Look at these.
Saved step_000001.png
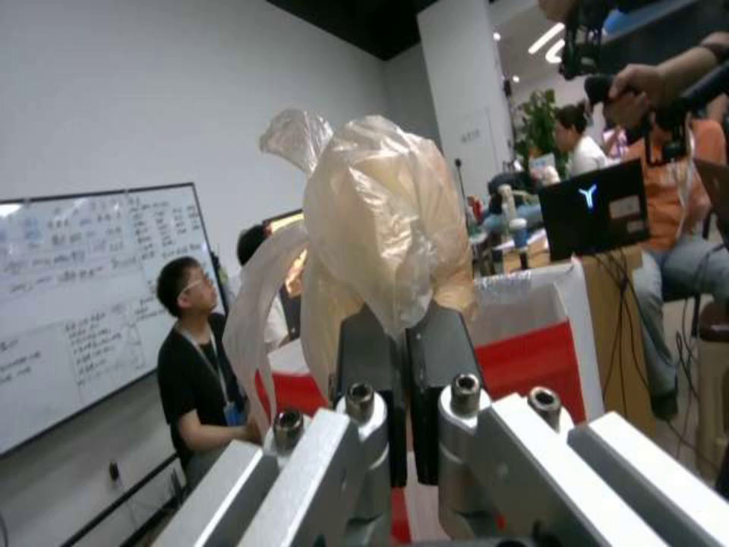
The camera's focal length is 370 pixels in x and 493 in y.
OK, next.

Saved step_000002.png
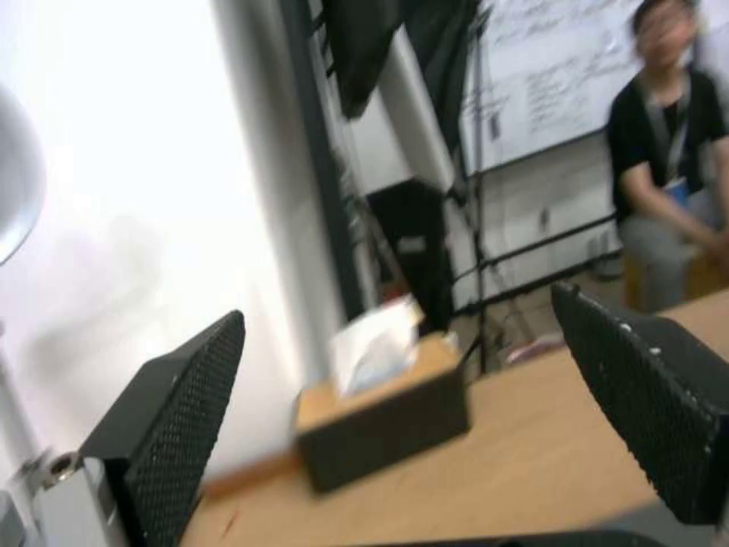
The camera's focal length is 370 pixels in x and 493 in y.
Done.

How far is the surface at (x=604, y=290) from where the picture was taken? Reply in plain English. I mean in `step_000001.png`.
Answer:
From the lens, the surface at (x=604, y=290) is about 1.42 m away.
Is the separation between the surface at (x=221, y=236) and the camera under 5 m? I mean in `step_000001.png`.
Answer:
Yes.
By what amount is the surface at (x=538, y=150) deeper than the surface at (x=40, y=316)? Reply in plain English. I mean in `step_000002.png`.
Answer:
The front-to-back separation from the surface at (x=40, y=316) back to the surface at (x=538, y=150) is 1.95 m.
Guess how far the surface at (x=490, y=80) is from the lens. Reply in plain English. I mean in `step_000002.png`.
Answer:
The distance between the lens and the surface at (x=490, y=80) is 2.28 m.
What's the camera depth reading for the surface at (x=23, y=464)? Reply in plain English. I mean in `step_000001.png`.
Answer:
From the lens, the surface at (x=23, y=464) is about 1.83 m away.
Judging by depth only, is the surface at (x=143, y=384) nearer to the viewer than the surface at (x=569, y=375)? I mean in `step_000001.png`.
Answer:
No.
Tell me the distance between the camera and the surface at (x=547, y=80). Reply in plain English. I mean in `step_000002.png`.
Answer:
From where the picture was taken, the surface at (x=547, y=80) is about 2.30 m away.
